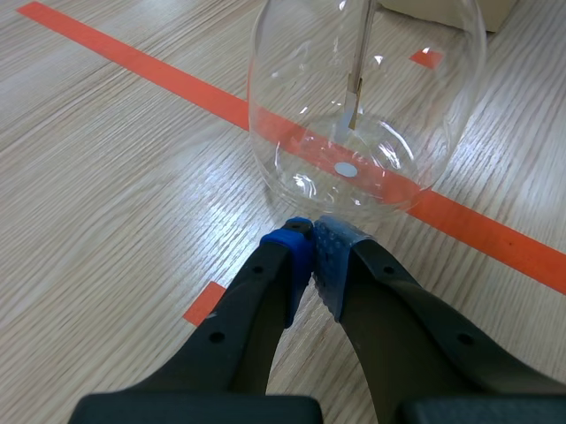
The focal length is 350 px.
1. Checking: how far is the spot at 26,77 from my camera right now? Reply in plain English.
The estimated depth of the spot at 26,77 from the camera is 247 mm.
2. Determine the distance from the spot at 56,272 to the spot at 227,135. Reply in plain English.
The straight-line distance between the spot at 56,272 and the spot at 227,135 is 114 mm.
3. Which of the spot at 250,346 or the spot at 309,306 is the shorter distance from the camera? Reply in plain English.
Depth-wise, of the spot at 250,346 and the spot at 309,306, the nearer is the spot at 250,346.
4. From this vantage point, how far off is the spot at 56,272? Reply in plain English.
The estimated depth of the spot at 56,272 from the camera is 162 mm.
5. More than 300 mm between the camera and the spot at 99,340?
no
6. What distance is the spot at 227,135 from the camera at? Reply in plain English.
The z-distance from the camera to the spot at 227,135 is 206 mm.
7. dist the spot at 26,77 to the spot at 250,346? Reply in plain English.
The spot at 26,77 and the spot at 250,346 sit about 275 mm from each other.
